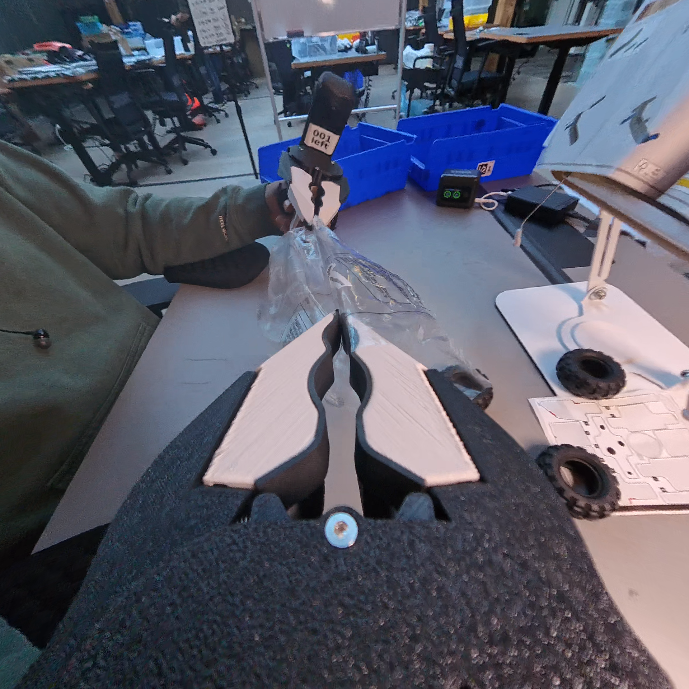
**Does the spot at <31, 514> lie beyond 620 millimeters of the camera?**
No

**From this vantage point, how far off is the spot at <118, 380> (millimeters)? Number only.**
349

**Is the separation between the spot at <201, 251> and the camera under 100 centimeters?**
Yes

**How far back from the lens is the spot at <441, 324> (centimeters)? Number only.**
38.5

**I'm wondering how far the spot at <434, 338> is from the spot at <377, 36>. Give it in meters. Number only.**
3.127

